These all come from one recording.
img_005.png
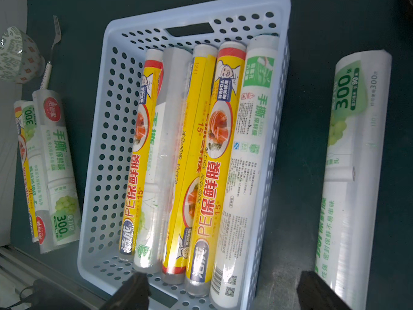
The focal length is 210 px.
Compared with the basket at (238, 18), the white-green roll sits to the right in the photo.
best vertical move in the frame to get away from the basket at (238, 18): down
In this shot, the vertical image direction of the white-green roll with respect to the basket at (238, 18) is down.
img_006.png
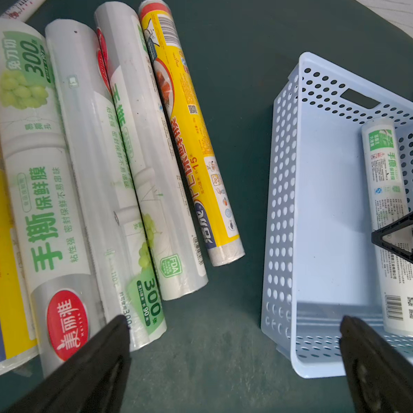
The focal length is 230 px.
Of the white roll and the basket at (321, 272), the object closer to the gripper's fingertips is the white roll.
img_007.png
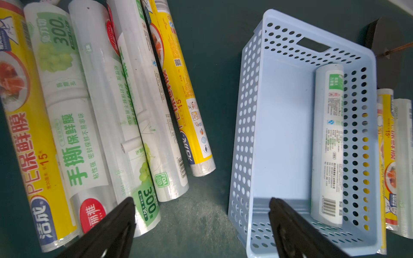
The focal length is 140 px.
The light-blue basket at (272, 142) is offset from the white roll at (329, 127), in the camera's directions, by 105 mm to the left, 29 mm down and 12 mm forward.
